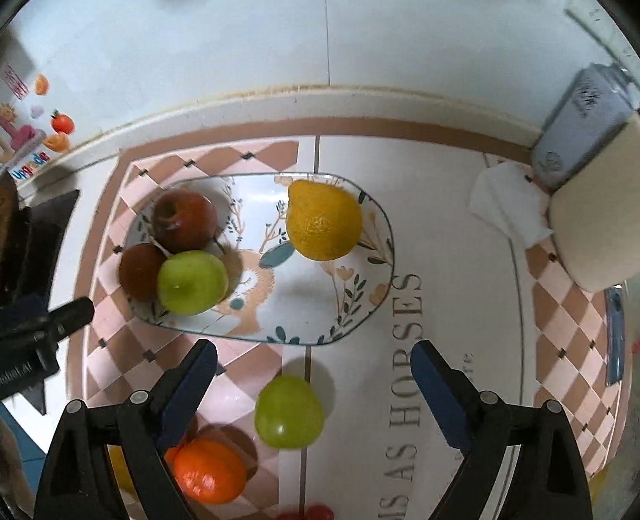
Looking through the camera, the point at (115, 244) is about 0.263 meters away.
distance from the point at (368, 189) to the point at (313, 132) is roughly 0.107 meters
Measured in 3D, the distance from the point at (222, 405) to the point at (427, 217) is 0.274 meters.
